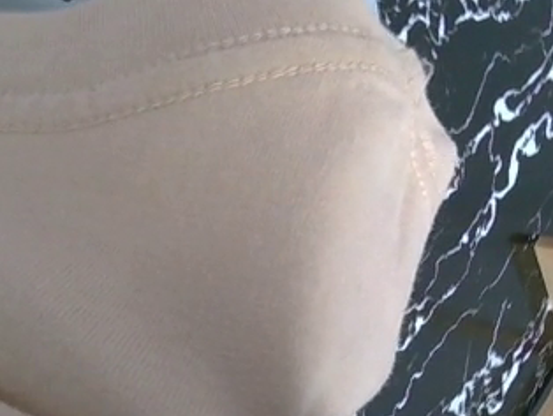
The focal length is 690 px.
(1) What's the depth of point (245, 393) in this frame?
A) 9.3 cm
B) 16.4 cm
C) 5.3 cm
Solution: A
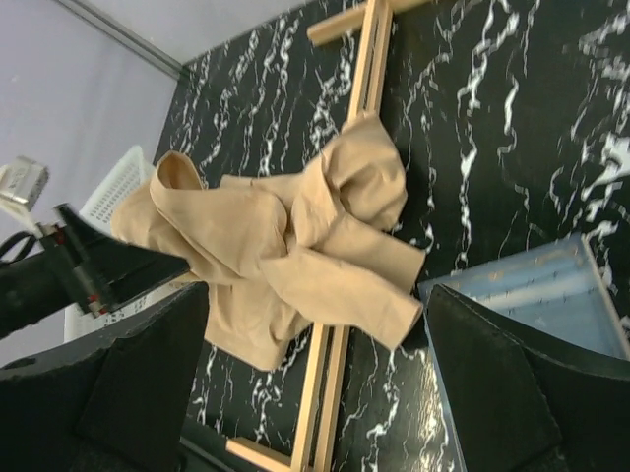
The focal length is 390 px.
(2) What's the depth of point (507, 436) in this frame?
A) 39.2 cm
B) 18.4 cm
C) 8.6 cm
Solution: C
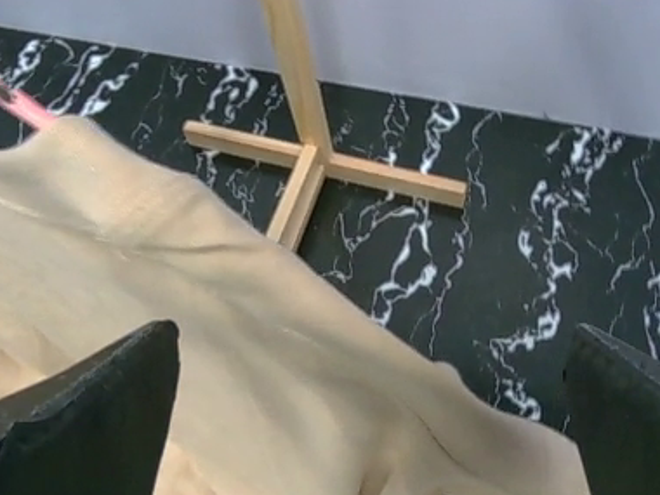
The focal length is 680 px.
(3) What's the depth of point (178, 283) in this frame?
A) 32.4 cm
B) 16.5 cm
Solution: B
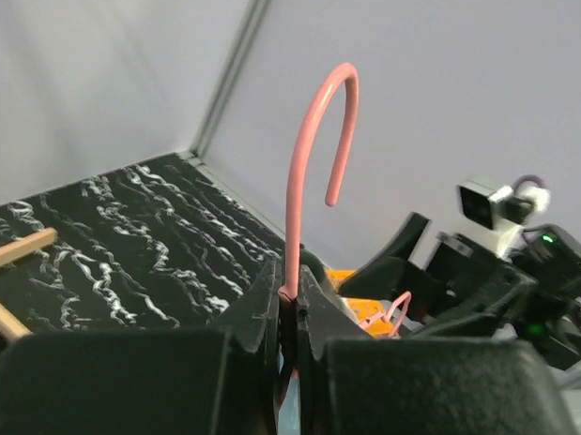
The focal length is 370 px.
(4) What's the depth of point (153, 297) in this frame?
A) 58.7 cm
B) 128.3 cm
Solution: A
